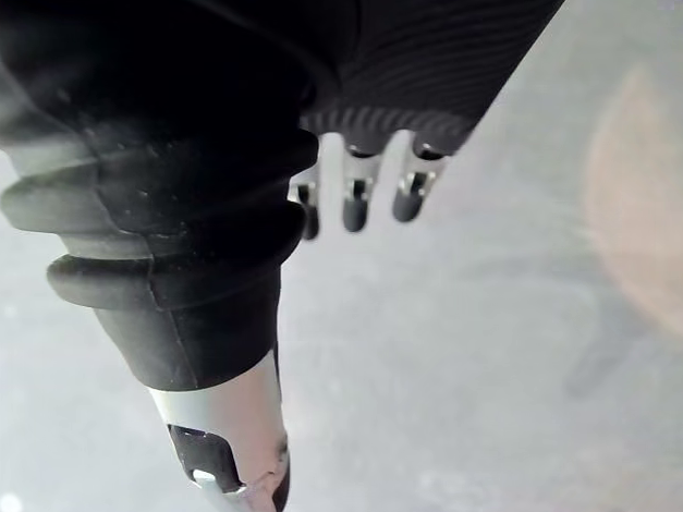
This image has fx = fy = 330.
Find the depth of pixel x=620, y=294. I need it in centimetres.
31.9
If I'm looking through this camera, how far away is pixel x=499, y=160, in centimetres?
40.4
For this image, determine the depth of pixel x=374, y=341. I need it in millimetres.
308
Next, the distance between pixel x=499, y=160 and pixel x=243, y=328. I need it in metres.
0.417
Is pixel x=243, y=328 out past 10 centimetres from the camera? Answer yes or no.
no
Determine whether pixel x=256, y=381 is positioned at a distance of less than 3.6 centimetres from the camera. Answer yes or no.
no
